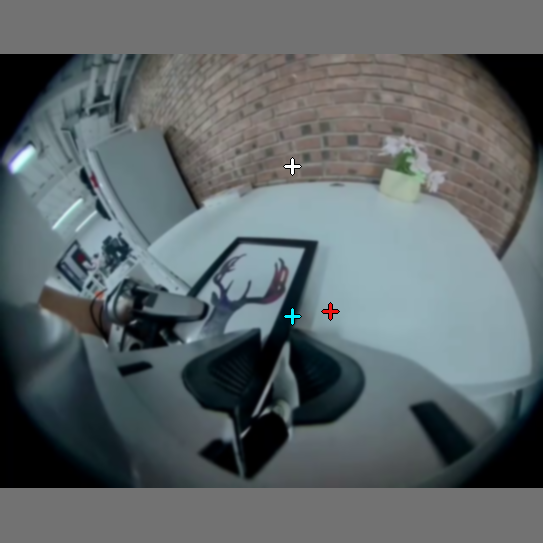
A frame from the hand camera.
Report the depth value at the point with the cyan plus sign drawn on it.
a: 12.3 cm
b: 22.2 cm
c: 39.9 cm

a

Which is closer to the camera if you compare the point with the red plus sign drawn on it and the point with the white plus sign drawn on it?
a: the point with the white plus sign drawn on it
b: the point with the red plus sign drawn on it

b

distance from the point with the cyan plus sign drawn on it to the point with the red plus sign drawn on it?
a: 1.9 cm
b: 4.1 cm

b

